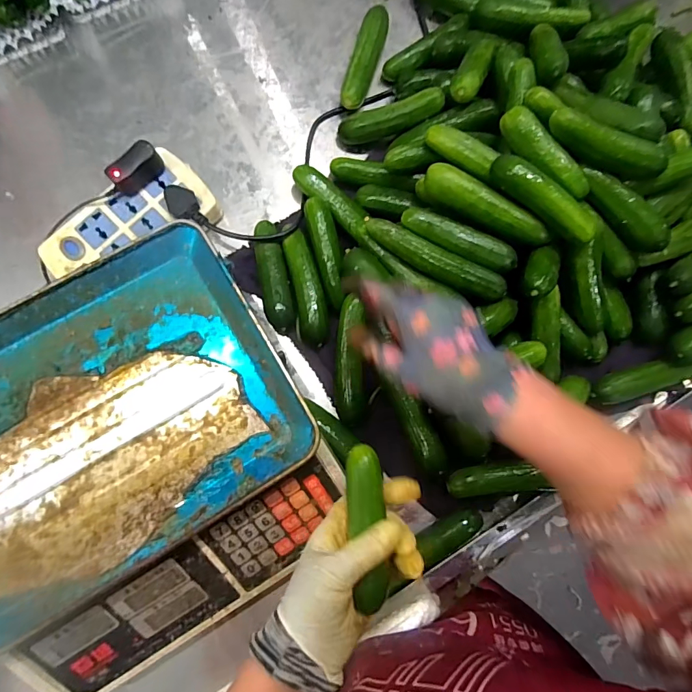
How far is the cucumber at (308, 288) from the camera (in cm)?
46.3
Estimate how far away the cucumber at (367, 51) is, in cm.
50.5
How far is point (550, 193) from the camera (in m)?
0.382
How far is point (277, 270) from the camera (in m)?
0.445
